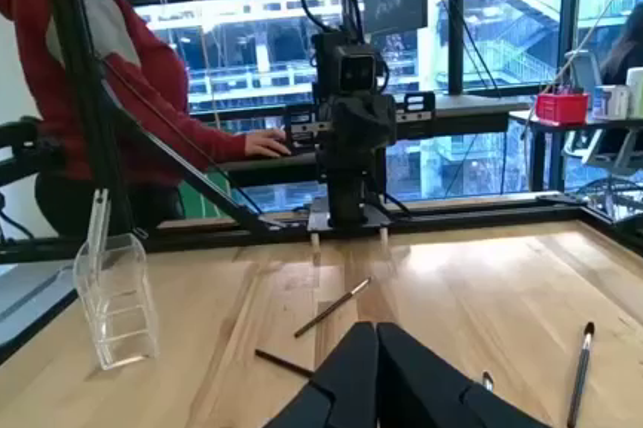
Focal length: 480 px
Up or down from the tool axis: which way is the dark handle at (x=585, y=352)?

Down

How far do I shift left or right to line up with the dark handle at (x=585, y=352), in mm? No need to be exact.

Right by 204 mm

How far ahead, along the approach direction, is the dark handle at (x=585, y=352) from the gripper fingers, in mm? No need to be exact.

260 mm

